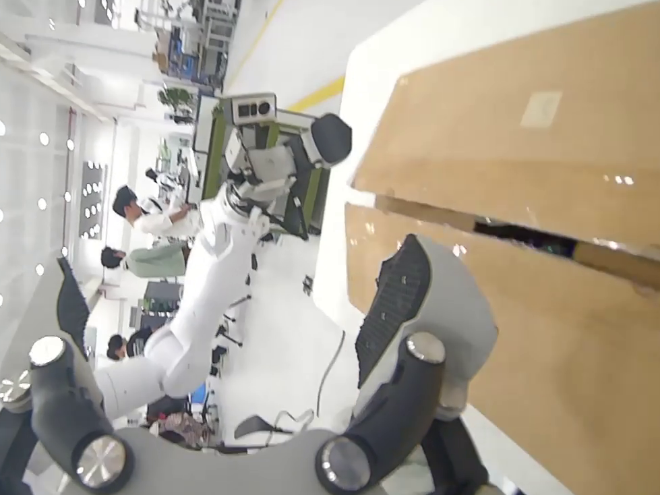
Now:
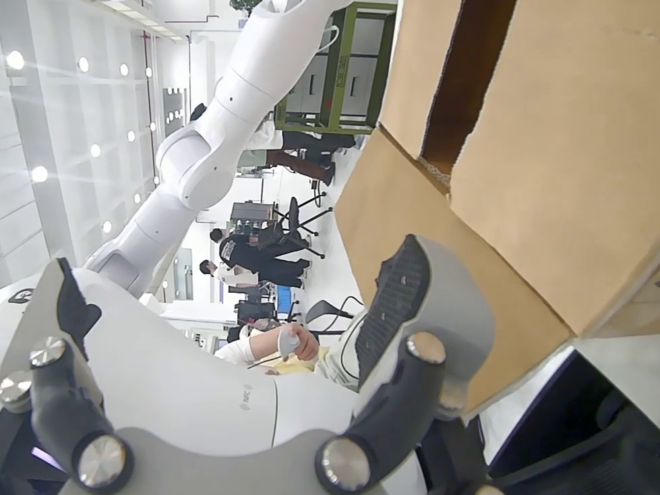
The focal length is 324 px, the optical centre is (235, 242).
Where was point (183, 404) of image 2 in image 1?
out of view
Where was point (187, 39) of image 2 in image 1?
[114, 121]
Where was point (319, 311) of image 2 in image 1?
[250, 426]
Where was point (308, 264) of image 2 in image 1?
[225, 351]
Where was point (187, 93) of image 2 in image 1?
[108, 169]
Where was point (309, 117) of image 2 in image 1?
hidden
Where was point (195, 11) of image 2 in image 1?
[124, 99]
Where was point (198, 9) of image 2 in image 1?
[127, 98]
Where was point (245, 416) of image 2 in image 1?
out of view
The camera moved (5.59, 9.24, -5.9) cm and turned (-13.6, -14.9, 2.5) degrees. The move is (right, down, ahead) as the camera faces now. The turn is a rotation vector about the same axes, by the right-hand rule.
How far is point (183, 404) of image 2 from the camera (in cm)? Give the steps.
Match in image 1: out of view, so can't triangulate
Depth by eye ≈ 37.7 cm
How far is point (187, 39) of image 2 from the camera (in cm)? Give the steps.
Match in image 1: (114, 121)
Lens distortion: small
Corrected for the turn = (114, 121) rotated by (13.6, 14.9, -2.5) degrees = (188, 39)
Shift in x = 188 − 187 = 1 px, too small to triangulate
Depth by eye ≈ 642.0 cm
